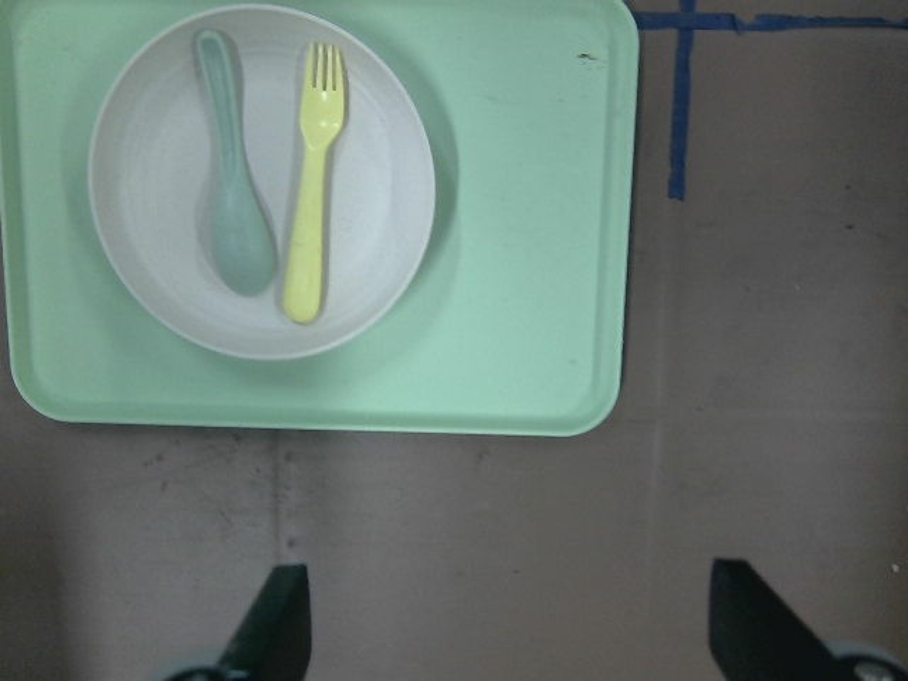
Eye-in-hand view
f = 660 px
In the gripper's forward direction, the gap from the tips to the fork at (322, 107) measures 9.6 in.
Lining the jaws up with the fork at (322, 107) requires a translation of 3.6 in to the left and 6.6 in up.
